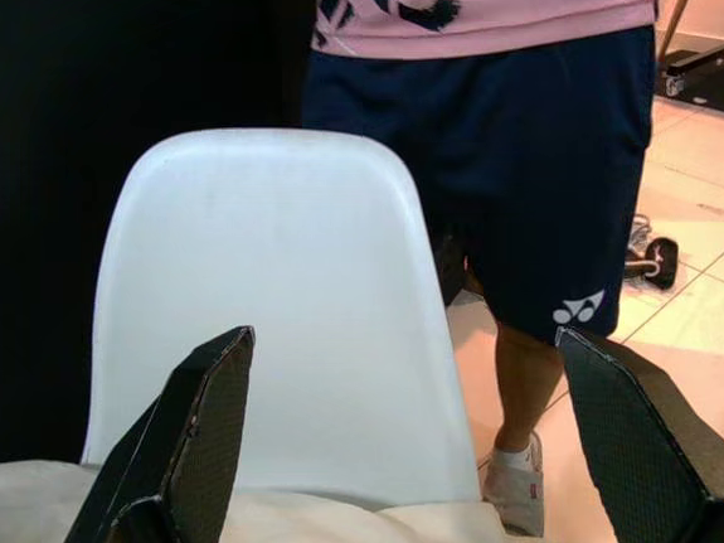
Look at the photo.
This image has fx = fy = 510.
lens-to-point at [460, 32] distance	405 millimeters
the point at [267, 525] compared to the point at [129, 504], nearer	the point at [129, 504]
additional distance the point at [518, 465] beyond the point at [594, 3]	476 millimeters
